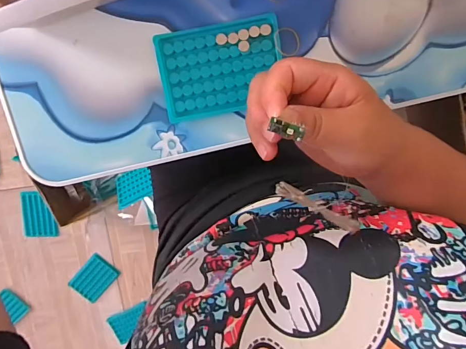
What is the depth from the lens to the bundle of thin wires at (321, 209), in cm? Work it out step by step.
Opposite edges: (276, 185), (359, 230)
Real size parallel to the image plane ~ 6.6 cm
Size in the image = sqrt((359 - 276)**2 + (230 - 185)**2) = 94 px
Focal length ~ 350 px
Distance = focal length * real size / size in the image = 350 * 6.6 / 94 = 24.6 cm
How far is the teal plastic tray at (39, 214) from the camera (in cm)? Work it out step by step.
Opposite edges: (36, 190), (36, 237)
Real size parallel to the image plane ~ 13.1 cm
Size in the image = 237 - 190 = 47 px
Distance = focal length * real size / size in the image = 350 * 13.1 / 47 = 97.6 cm
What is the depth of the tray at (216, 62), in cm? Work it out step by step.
Opposite edges: (160, 80), (281, 57)
Real size parallel to the image plane ~ 13.2 cm
Size in the image = sqrt((281 - 160)**2 + (80 - 57)**2) = 123 px
Distance = focal length * real size / size in the image = 350 * 13.2 / 123 = 37.6 cm
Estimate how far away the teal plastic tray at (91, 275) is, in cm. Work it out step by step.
Opposite edges: (109, 262), (79, 295)
Real size parallel to the image plane ~ 12.5 cm
Size in the image = sqrt((109 - 79)**2 + (295 - 262)**2) = 45 px
Distance = focal length * real size / size in the image = 350 * 12.5 / 45 = 97.2 cm
